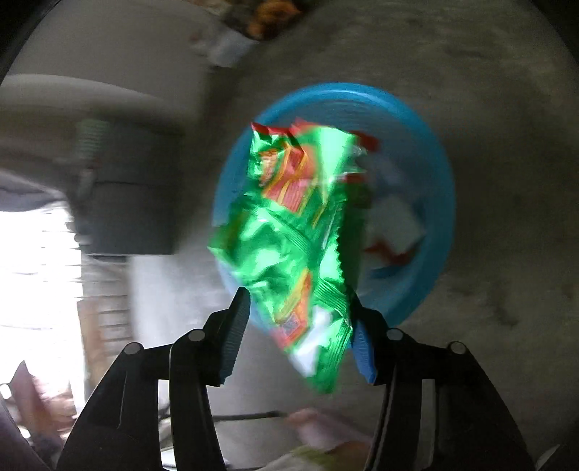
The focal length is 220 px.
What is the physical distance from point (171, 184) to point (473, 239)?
1.114 m

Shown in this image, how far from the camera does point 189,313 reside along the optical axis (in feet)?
2.897

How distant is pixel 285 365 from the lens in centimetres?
54.3

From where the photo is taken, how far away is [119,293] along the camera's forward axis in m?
1.711

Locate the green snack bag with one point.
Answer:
(300, 236)

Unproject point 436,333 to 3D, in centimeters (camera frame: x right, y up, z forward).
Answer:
(28.5, -18.3, 34.4)

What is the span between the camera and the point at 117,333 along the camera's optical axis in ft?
5.389

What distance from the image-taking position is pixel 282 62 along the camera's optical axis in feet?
2.051

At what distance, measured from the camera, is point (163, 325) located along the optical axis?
111.9 centimetres

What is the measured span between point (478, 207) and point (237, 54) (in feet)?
3.464

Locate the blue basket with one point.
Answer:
[439, 202]

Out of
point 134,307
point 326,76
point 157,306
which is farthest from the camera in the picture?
point 134,307

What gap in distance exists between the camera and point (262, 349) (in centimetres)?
59.9

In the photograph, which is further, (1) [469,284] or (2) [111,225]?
(2) [111,225]

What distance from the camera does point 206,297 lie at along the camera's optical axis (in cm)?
78.7

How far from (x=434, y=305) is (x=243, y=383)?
25.46 inches

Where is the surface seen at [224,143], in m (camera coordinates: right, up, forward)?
(-0.260, 0.369, 0.776)

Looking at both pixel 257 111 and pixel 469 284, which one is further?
pixel 257 111

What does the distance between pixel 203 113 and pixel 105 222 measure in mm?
694
